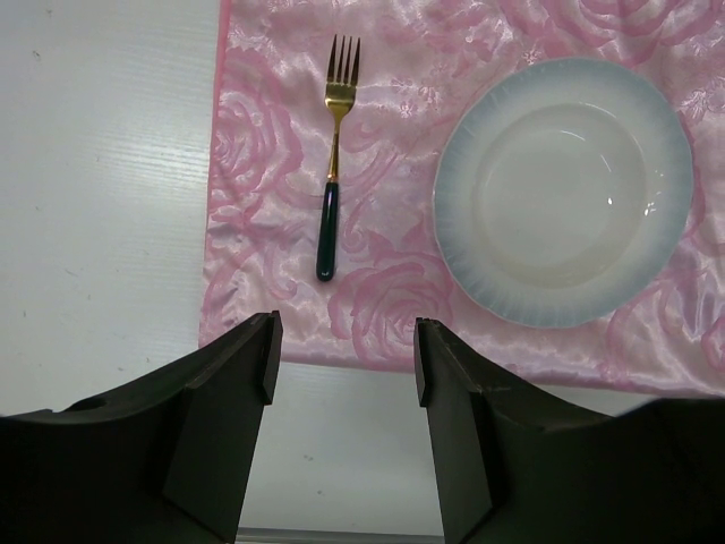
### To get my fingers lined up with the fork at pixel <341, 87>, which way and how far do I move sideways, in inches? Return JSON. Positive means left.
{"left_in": 0.5}

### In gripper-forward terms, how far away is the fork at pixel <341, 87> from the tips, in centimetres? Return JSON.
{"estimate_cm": 25.1}

